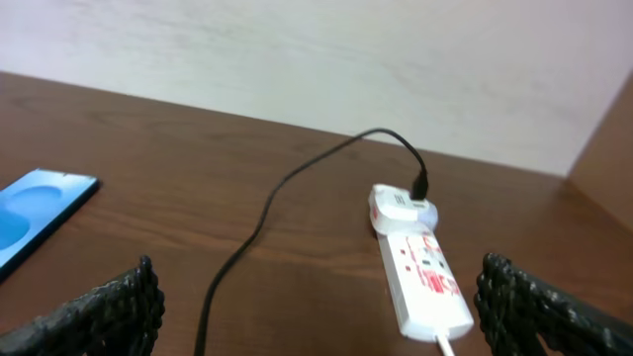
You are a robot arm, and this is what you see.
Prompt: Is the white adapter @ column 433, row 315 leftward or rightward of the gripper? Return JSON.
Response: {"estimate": "right"}

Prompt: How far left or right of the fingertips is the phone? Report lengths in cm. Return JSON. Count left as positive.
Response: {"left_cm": 28.2}

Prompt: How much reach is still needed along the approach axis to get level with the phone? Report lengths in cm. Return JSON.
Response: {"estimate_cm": 21.3}

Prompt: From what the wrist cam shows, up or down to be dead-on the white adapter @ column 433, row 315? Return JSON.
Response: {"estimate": "down"}

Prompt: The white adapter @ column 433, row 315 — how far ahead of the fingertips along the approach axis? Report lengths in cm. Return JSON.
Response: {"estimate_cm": 12.6}

